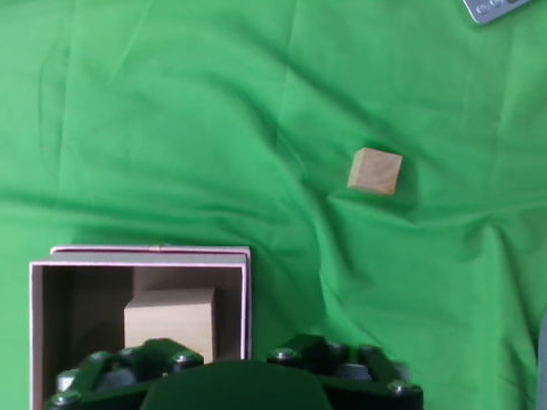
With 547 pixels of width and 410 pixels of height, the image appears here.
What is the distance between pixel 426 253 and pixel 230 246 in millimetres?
161

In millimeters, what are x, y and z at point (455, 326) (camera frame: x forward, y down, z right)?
(434, 99, 149)

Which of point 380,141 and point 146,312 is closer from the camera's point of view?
point 146,312

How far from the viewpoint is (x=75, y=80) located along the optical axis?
41.5cm

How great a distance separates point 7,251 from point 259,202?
210 millimetres

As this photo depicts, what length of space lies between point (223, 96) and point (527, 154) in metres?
0.254

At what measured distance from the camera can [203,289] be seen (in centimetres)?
41.3

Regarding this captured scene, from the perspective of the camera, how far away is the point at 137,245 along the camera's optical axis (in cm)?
41.5

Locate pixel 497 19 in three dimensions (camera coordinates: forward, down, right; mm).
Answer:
(435, -152, 184)

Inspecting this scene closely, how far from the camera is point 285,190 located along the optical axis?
16.73 inches

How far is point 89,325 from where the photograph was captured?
1.352 feet

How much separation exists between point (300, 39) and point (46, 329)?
299mm

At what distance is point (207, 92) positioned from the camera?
0.422 metres

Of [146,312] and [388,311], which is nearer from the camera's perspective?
[146,312]

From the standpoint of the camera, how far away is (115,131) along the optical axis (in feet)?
1.370

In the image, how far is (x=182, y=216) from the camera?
0.420m

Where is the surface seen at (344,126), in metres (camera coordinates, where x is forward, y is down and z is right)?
(0.428, -0.064, 0.059)

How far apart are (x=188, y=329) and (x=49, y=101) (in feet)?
0.721

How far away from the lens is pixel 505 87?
436 millimetres

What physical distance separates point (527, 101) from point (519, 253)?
4.91 inches
